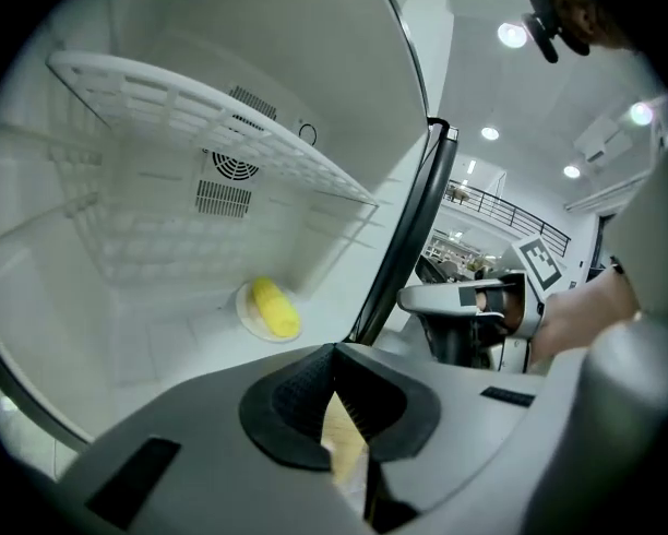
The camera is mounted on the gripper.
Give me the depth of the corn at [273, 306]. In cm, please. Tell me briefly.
About 25.3 cm from the camera.
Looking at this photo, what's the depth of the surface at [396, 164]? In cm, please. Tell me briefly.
Looks like 24.7 cm.
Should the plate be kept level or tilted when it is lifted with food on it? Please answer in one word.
Level
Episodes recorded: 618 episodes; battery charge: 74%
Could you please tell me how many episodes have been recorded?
618 episodes
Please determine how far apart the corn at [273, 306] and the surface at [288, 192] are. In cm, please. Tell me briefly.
22.3 cm or so.
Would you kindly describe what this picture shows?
A gripper's wrist camera looks into an open white refrigerator-like compartment with a rack and a yellow item on a small white plate, with a bright room and part of a person to the right.
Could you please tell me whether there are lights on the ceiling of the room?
Yes, there are several round lights on the ceiling.
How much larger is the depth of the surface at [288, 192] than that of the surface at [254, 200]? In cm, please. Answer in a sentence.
That's about 4.7 cm.
